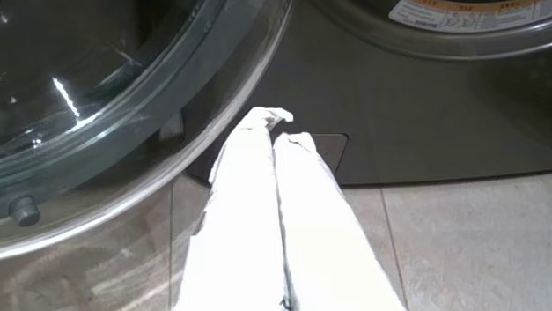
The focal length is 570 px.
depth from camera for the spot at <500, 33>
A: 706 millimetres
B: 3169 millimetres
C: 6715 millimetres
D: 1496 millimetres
A

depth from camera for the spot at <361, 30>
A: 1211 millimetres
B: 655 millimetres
B

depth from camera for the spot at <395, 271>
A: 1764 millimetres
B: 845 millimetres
B

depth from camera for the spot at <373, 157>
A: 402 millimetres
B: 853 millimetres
B

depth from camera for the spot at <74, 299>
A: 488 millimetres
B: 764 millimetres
B

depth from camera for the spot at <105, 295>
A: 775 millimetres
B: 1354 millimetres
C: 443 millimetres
A

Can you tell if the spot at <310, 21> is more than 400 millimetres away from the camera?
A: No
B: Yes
B

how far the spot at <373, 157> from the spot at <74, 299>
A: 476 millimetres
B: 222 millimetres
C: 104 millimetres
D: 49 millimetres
A

